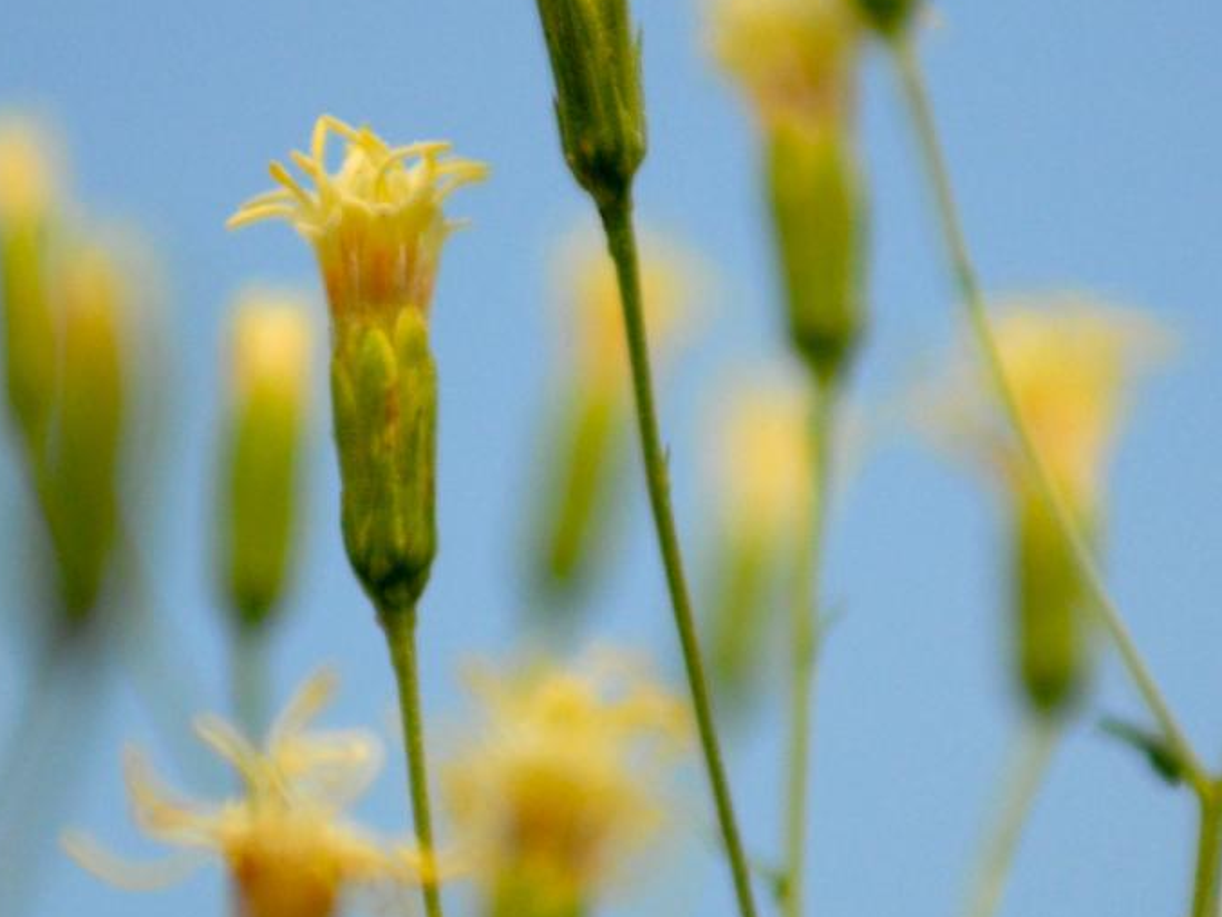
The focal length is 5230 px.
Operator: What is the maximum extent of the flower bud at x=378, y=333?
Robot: About 1.6 cm, I think.
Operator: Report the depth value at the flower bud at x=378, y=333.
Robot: The depth is 17.3 cm.
